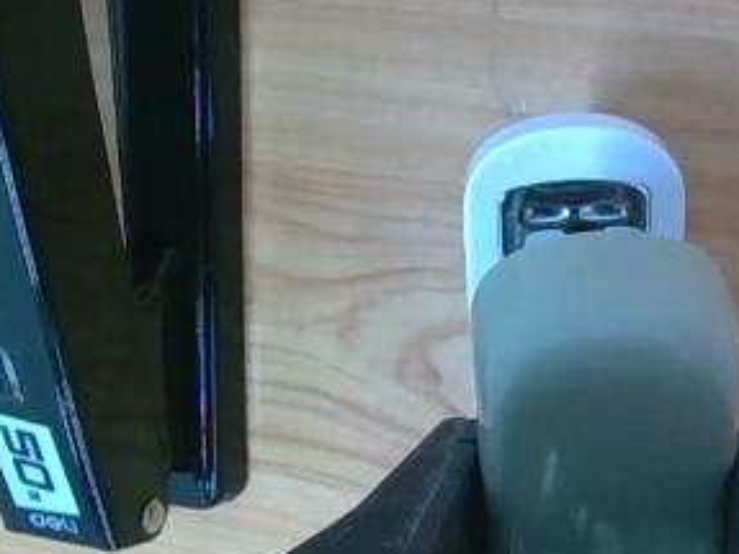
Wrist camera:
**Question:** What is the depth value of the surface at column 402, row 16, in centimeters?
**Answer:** Approx. 18.7 centimeters.

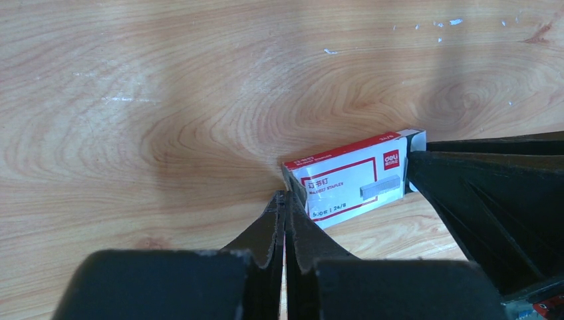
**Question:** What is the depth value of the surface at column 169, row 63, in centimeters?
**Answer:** Approx. 11.5 centimeters.

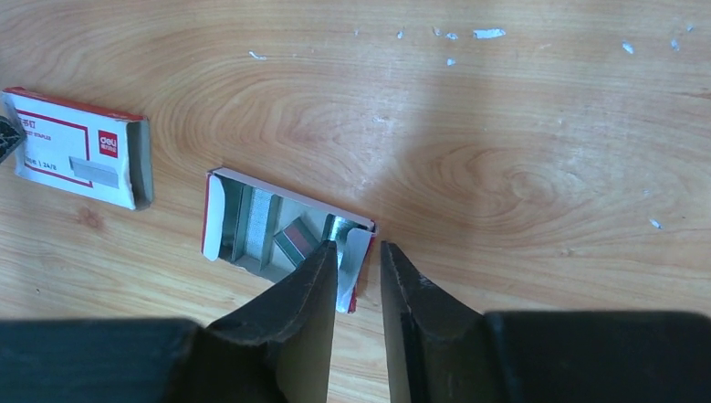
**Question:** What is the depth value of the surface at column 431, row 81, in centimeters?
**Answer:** Approx. 12.7 centimeters.

